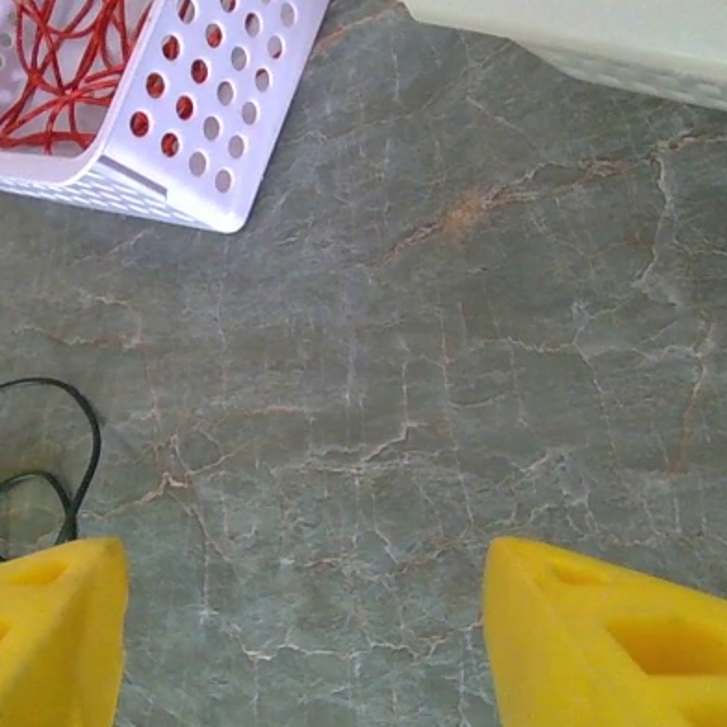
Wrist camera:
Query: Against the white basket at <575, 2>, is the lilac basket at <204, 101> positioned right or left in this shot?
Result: Left
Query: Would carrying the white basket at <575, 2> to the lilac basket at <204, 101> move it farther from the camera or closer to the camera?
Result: Farther
